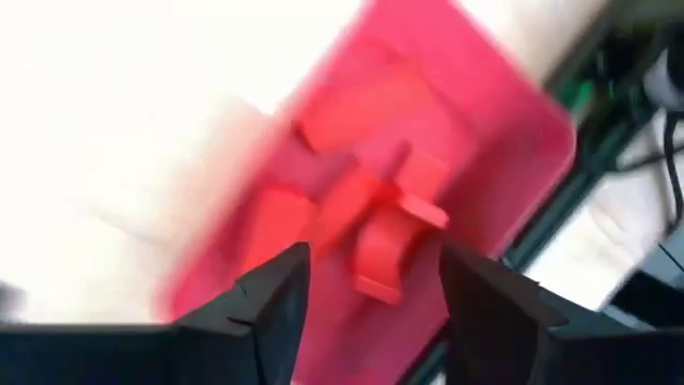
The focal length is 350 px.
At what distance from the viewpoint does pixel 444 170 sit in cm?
22.2

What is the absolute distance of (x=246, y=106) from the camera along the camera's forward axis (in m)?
0.195

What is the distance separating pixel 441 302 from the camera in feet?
0.602

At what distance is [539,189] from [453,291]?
0.108m

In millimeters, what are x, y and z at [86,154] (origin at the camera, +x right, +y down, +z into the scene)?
(-140, -22, 184)

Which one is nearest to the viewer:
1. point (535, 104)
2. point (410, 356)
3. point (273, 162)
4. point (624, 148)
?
point (535, 104)

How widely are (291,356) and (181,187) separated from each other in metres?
0.149

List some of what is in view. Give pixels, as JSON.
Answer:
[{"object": "red tray", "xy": [502, 117]}]

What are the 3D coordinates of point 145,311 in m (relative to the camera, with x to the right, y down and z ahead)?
(-0.125, 0.074, 0.215)

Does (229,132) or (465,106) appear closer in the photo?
(229,132)

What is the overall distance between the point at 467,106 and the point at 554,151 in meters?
0.063

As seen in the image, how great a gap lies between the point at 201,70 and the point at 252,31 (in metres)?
0.035

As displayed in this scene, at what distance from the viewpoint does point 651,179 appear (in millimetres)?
266

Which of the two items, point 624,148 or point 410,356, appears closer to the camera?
point 410,356

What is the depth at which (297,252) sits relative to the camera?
0.093m

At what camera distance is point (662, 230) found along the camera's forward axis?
28.3cm

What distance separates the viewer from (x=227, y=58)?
18.6cm

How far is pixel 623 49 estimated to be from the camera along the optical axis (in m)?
0.192
